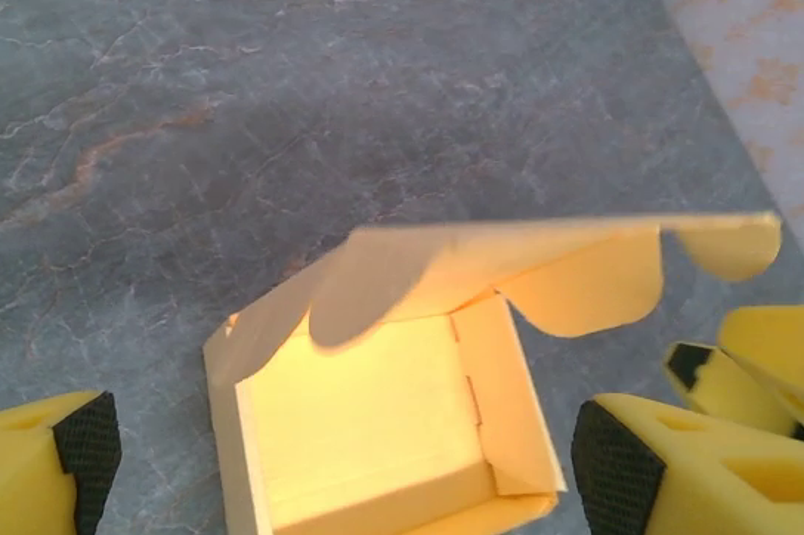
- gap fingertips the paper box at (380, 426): 20.9 cm.
